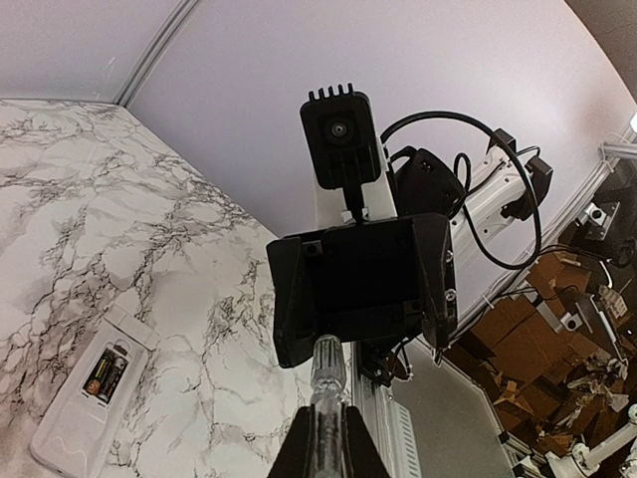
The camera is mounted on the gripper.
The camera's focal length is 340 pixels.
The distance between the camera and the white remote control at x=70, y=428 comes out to 16 cm.
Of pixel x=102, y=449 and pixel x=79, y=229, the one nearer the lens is pixel x=102, y=449.
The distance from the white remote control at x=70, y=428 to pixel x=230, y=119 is 67 cm.
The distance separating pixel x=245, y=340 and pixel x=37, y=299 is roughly 24 cm.
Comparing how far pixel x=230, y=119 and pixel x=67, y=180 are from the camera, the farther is pixel x=230, y=119.
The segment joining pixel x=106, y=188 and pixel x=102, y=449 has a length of 35 cm.
